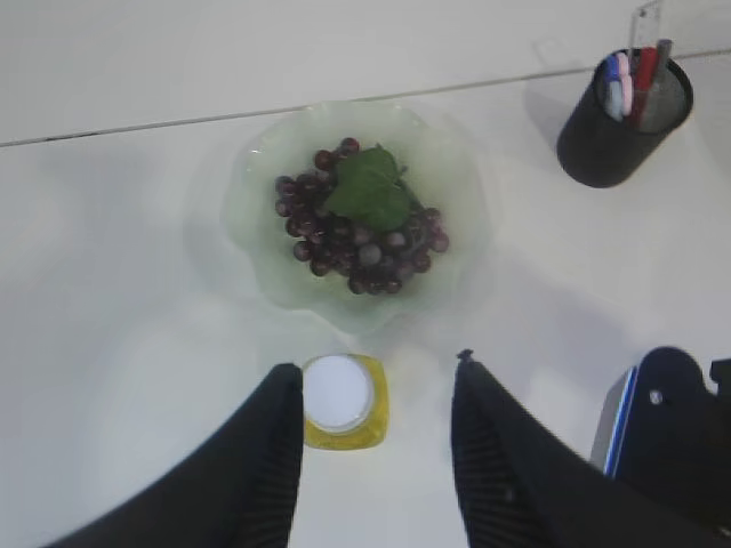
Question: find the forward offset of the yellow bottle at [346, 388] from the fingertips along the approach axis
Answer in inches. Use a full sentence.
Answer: Along the gripper's pointing direction, the yellow bottle at [346, 388] lies ahead of the fingertips by 5.9in.

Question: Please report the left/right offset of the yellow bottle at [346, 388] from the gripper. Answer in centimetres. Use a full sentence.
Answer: Laterally, the yellow bottle at [346, 388] lies away from the gripper tips by 1.3cm to the left.

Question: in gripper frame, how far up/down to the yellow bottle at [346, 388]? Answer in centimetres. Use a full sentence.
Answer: The up/down move of the end effector in its own frame that lines it up with the yellow bottle at [346, 388] is 9.9cm down.

